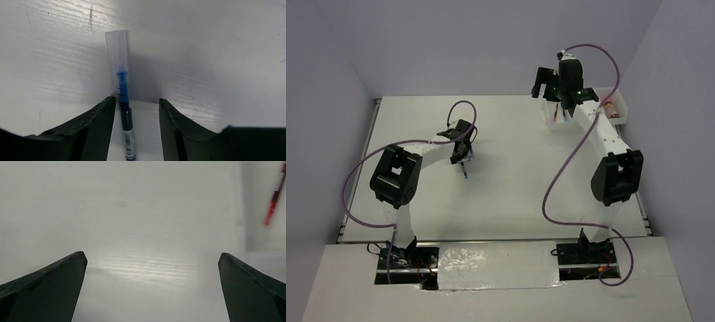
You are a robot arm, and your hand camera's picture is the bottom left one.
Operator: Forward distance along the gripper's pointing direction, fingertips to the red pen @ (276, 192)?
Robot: 190 millimetres
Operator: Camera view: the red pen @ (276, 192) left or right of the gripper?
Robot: right
